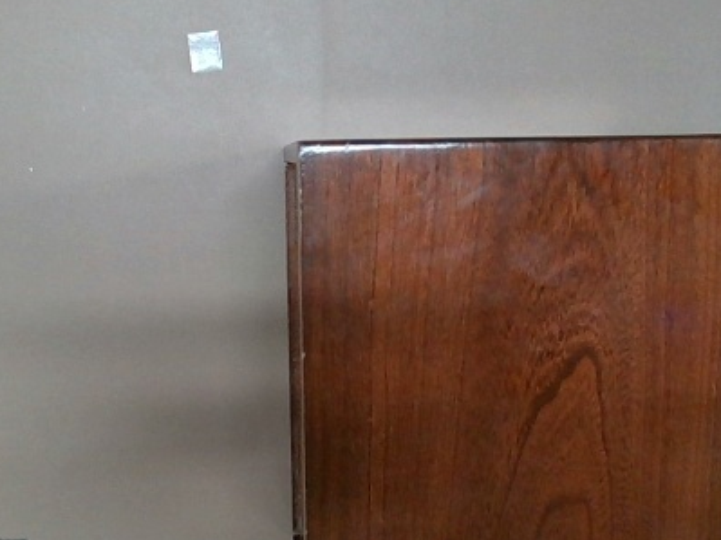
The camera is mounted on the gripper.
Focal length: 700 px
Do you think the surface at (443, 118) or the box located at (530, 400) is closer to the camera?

It's the box located at (530, 400).

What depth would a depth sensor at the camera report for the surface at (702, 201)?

It's 15.6 inches away.

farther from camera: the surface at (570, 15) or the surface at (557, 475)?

The surface at (570, 15) is further.

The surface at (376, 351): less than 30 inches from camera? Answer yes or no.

Yes.

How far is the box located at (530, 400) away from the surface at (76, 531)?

Looks like 16.5 inches.

